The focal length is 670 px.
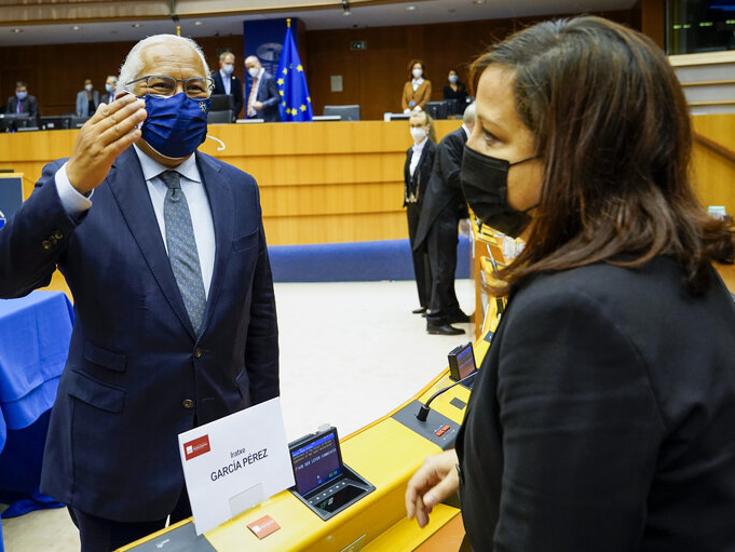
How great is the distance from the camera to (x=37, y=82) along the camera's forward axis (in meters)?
14.9

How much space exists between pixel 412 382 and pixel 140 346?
9.83 feet

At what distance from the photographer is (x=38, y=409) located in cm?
231

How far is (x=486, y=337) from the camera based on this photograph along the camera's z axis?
2311 mm

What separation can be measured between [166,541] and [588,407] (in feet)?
2.65

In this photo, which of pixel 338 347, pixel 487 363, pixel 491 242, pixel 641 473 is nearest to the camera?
pixel 641 473

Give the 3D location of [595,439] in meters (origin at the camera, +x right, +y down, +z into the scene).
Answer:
(0.20, 0.14, 0.59)

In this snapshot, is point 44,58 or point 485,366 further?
point 44,58

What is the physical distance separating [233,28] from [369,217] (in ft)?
24.8

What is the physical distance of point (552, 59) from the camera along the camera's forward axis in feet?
2.31

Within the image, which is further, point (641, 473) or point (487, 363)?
point (487, 363)

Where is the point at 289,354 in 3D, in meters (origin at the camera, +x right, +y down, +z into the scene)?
(-0.56, 0.57, 4.81)

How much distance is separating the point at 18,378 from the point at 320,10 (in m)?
10.4

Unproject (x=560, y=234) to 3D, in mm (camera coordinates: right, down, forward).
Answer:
(203, -43, 710)

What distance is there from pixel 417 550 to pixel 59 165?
1.04 meters

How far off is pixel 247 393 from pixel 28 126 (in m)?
8.56

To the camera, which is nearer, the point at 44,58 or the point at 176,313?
the point at 176,313

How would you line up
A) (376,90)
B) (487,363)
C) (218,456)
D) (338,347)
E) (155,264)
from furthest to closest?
1. (376,90)
2. (338,347)
3. (155,264)
4. (218,456)
5. (487,363)

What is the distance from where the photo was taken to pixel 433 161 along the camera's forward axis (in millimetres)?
5463

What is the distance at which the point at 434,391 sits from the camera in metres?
1.79

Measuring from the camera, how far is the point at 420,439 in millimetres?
1531

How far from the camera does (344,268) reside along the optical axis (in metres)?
7.63

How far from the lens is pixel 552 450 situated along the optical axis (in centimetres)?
60
